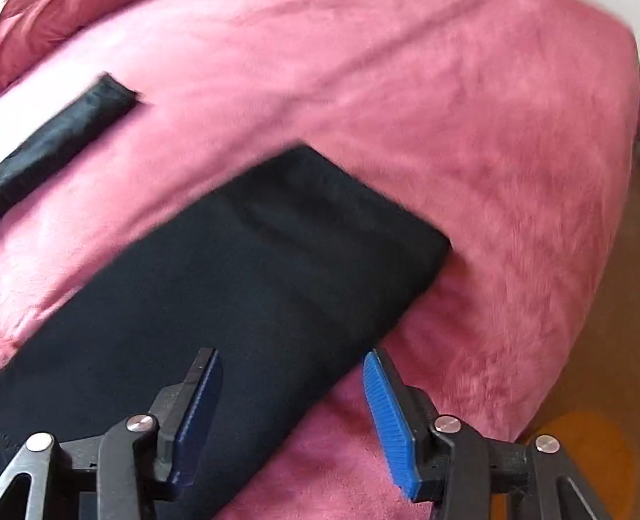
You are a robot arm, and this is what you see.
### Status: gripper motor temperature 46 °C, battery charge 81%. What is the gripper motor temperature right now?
46 °C

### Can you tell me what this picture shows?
A two-fingered gripper with blue pads reaches over black cloth lying on a plush pink cover, with a brown floor visible at the right.

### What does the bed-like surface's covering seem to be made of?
It seems to be made of a soft, plush fabric with a fuzzy, slightly shiny pile.

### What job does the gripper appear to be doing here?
It appears to be handling or folding a piece of black cloth.

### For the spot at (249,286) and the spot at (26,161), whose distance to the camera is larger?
spot at (26,161)

